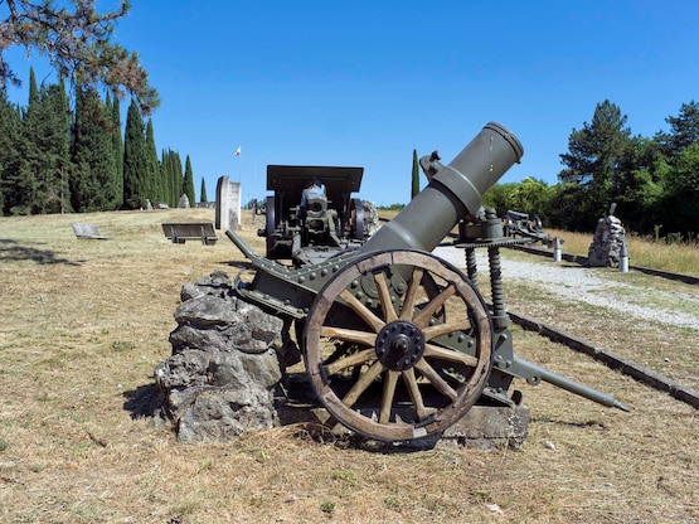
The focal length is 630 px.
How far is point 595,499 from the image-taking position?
336cm

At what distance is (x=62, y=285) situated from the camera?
10172 mm

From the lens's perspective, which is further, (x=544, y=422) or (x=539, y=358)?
(x=539, y=358)

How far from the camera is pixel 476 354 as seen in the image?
3904 mm

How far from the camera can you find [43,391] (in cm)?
504

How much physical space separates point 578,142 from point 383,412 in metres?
41.9

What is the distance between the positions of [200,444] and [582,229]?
36139 millimetres

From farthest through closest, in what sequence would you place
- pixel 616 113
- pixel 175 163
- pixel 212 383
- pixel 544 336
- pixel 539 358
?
1. pixel 175 163
2. pixel 616 113
3. pixel 544 336
4. pixel 539 358
5. pixel 212 383

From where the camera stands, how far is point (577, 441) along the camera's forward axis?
168 inches

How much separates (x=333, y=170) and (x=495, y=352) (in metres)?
8.58

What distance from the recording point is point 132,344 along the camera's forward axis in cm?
676

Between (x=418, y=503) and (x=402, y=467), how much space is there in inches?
17.8

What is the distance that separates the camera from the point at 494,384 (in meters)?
4.23

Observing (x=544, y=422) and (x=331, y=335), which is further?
(x=544, y=422)

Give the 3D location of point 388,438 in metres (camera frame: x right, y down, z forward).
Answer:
(0.23, 1.05, 3.76)

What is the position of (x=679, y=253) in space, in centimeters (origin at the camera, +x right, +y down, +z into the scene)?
(866, -21, 1660)

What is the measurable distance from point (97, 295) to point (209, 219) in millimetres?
16845

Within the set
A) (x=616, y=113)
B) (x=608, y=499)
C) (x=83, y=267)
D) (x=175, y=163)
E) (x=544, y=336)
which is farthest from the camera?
(x=175, y=163)

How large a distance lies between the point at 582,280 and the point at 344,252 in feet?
35.8

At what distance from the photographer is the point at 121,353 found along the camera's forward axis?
20.9 ft

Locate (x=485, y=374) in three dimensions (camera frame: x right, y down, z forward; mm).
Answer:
(832, 689, 3875)

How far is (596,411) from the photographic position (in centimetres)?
499

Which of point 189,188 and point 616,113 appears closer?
point 616,113
